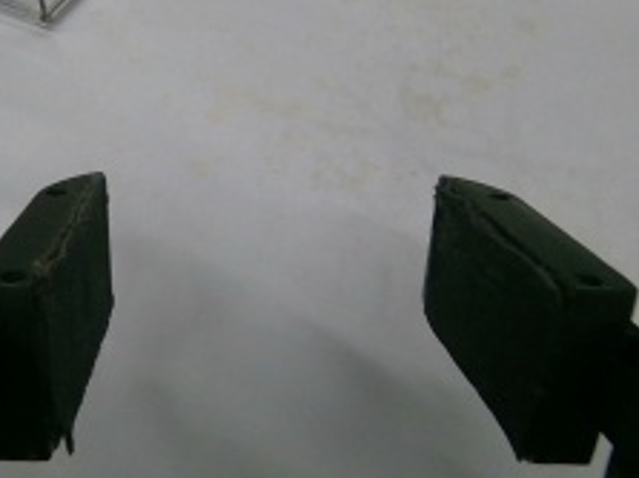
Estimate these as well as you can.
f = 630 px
**Question:** For this photo, is point <310, 24> or point <133, 193> closer to the camera?
Options: point <310, 24> | point <133, 193>
**Answer:** point <133, 193>

**Question:** For this photo, is point <199, 98> or point <540, 387> closer to the camera?
Options: point <540, 387> | point <199, 98>
**Answer:** point <540, 387>

**Question:** Between point <133, 193> and point <299, 270>, what's the distance?
Options: 14 centimetres | 4 centimetres | 8 centimetres
**Answer:** 4 centimetres

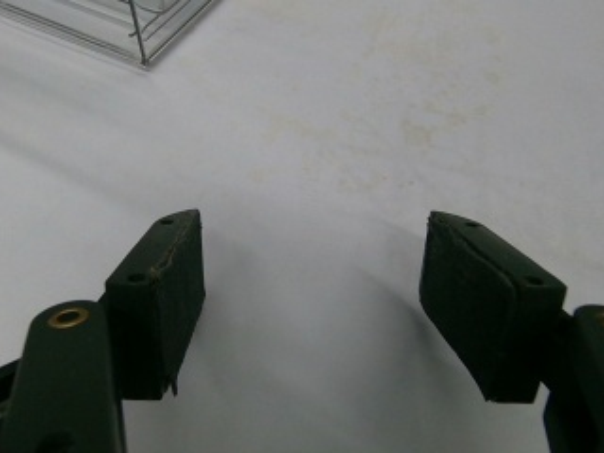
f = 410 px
**Question:** For this photo, is point <208, 97> or point <323, 301> closer to the camera?
Options: point <323, 301> | point <208, 97>
**Answer:** point <323, 301>

**Question:** For this photo, is point <285, 197> or point <561, 348> closer to the camera?
Options: point <285, 197> | point <561, 348>
**Answer:** point <561, 348>

**Question:** Between point <289, 148> and point <569, 282>, what's the distance?
Options: 14 centimetres | 9 centimetres
**Answer:** 9 centimetres

